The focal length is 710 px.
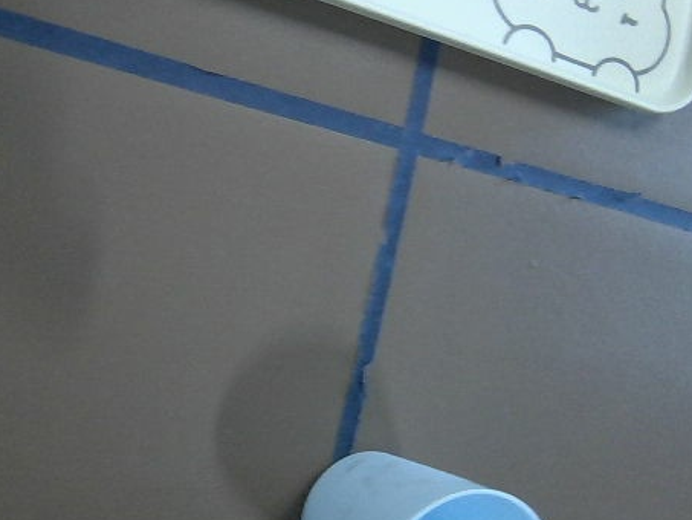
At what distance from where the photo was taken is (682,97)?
1.221 ft

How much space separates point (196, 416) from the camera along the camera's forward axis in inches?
11.16

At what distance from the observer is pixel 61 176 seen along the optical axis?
10.19 inches

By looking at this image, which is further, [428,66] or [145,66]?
[428,66]

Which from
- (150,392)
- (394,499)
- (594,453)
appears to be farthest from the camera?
(594,453)

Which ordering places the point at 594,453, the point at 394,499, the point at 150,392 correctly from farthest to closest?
the point at 594,453 → the point at 150,392 → the point at 394,499

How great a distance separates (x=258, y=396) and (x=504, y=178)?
0.15 m

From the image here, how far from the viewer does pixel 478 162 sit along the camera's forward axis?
13.15 inches

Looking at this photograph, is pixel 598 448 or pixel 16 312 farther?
pixel 598 448

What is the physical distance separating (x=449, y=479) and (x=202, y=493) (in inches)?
3.96

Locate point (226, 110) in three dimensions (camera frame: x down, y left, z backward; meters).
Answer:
(-0.060, 0.048, -0.284)

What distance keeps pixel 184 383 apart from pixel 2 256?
3.29 inches

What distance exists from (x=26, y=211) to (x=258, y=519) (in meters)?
0.16

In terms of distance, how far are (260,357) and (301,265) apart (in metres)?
0.04

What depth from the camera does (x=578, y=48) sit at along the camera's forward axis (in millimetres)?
352

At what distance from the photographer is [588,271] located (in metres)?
0.36

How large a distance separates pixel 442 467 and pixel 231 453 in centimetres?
10.3

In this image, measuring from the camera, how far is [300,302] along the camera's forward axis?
300 mm

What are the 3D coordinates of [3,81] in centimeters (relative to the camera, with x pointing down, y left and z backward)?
(-6.4, 12.2, -25.0)

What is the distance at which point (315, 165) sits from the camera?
300mm

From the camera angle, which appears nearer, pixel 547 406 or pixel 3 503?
pixel 3 503

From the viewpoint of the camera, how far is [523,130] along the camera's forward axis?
1.126 ft

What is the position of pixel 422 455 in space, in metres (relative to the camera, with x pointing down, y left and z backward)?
(0.090, -0.035, -0.328)
